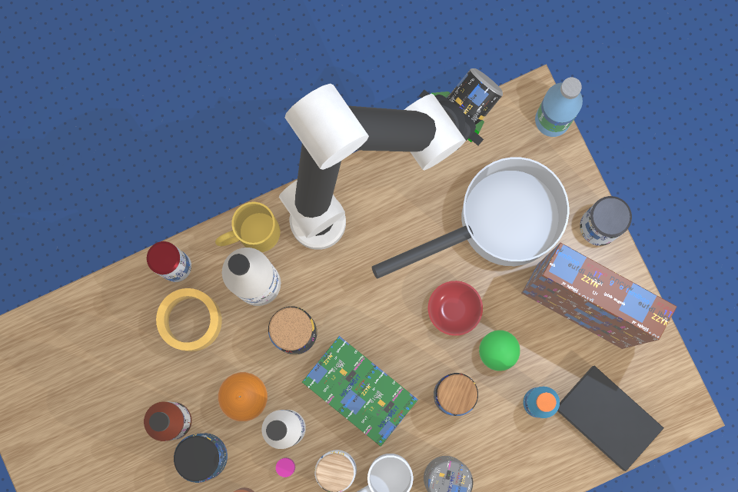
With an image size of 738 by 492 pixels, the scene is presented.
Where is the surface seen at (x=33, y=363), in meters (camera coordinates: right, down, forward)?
(-0.558, 0.195, 2.214)

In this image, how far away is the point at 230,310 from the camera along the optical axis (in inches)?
87.42

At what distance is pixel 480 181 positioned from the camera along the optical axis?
223.1cm

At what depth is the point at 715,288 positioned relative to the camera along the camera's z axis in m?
2.855

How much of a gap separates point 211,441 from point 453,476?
1.267 ft

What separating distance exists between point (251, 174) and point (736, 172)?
41.35 inches

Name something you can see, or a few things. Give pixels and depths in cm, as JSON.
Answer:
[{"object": "pot", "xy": [502, 217], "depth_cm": 222.9}, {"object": "can", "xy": [606, 221], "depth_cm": 210.8}]

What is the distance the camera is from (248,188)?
2894mm

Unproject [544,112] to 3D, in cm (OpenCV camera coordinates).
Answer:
(28.3, -21.5, 214.2)

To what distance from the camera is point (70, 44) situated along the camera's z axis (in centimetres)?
293.7

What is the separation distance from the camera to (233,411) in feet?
7.004

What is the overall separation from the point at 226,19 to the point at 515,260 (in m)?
1.110

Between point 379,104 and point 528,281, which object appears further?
point 379,104

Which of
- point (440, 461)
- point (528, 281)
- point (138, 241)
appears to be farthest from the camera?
point (138, 241)

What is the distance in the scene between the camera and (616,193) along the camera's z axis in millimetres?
2882

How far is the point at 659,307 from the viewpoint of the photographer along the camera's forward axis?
75.15 inches

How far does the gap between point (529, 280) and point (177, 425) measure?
2.013 ft

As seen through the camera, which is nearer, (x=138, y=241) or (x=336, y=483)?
(x=336, y=483)
